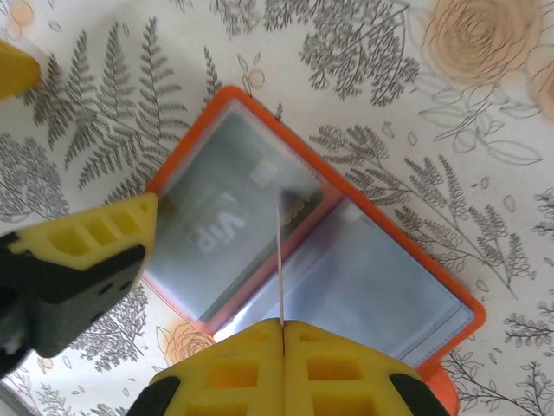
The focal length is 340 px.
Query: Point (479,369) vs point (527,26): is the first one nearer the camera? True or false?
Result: False
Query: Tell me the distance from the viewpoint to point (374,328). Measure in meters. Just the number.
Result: 0.147
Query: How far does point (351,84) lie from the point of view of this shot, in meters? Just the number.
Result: 0.143
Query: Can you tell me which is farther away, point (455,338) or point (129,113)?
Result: point (129,113)
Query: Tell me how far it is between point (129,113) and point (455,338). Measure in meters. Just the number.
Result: 0.180
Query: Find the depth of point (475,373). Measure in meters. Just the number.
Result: 0.152
